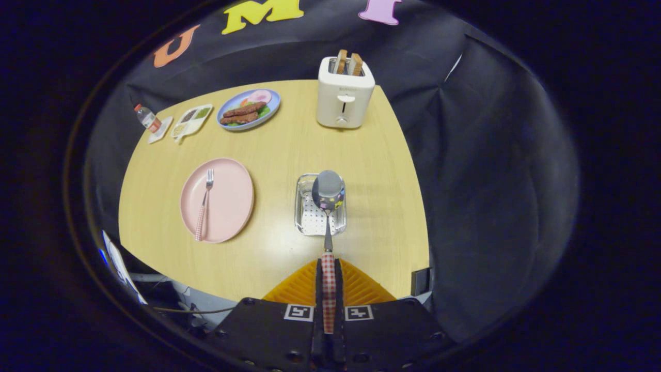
Along the camera's viewing axis, pixel <396, 270> is 30.4 centimetres out.
The pink plate near <227, 206> has a depth from the camera of 30.4 centimetres.
The white toaster near <345, 95> lies at roughly 29.6 centimetres from the camera.
Relative to the camera, pixel <211, 99> sits at a depth of 43.4 centimetres.
Looking at pixel <364, 186> and pixel <268, 248>, the one further back is pixel <364, 186>.
In camera coordinates, the fork near <202, 211> has a depth of 27.2 centimetres.
Pixel <222, 88> sits 48.8 centimetres from the camera.
